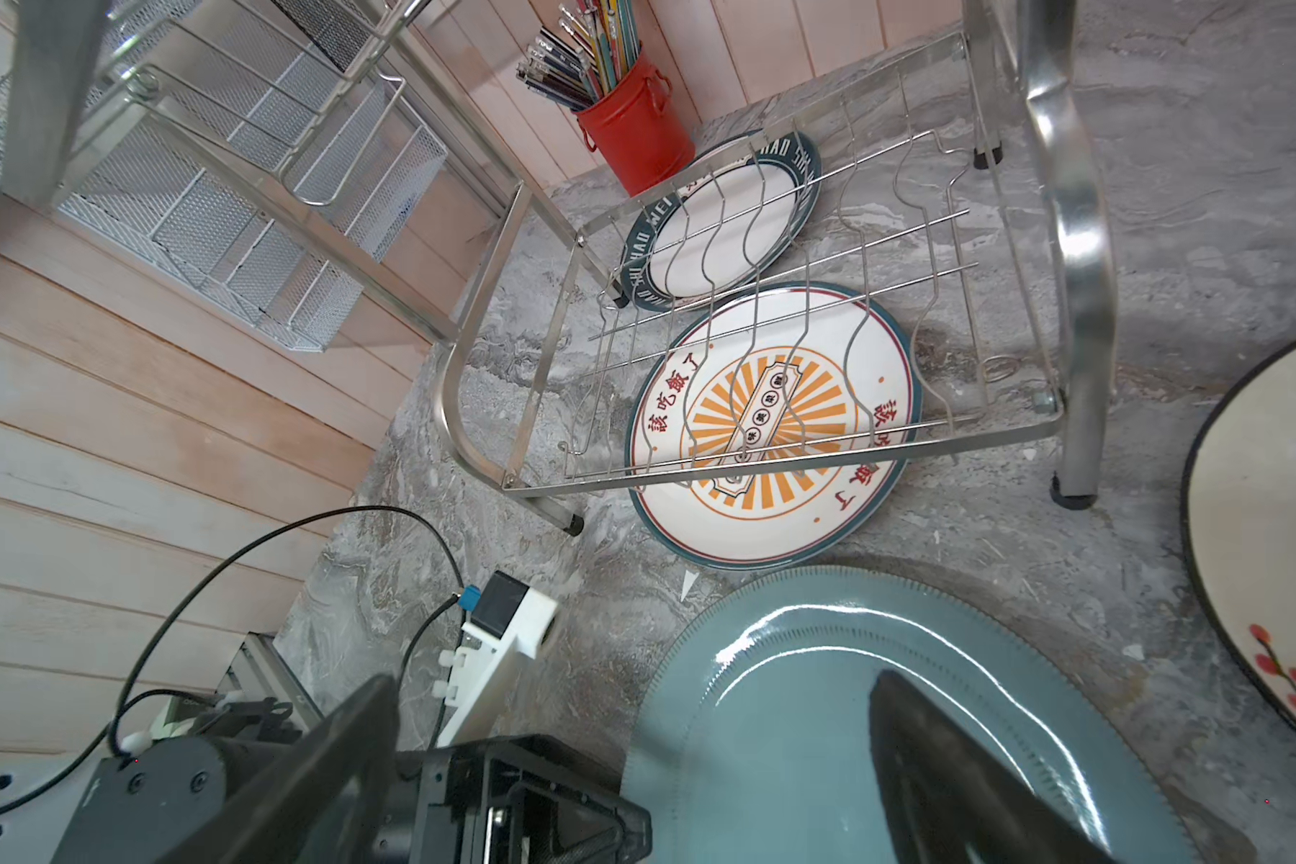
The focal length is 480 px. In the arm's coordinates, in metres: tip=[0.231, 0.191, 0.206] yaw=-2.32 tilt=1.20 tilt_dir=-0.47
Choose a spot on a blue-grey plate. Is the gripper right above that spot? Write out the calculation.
Blue-grey plate: at (834, 711)
Going straight down, the gripper lands at: (867, 759)
Error right in the image ≈ -0.009 m
Error up in the image ≈ 0.019 m
Image right, in the arm's axes = (cos(yaw), sin(yaw)) = (cos(-2.32), sin(-2.32)) = (-0.681, -0.732)
Image up, in the arm's axes = (-sin(yaw), cos(yaw)) = (0.732, -0.681)
Move = error right × image right + error up × image up = -0.009 × (-0.681, -0.732) + 0.019 × (0.732, -0.681) = (0.020, -0.006) m
Target = tip + move = (0.231, 0.191) + (0.020, -0.006) = (0.251, 0.185) m
Distance to move = √(0.020² + (-0.006)²) = 0.021 m
Lined up (within 0.02 m)? 0.021 ≥ 0.02, so no
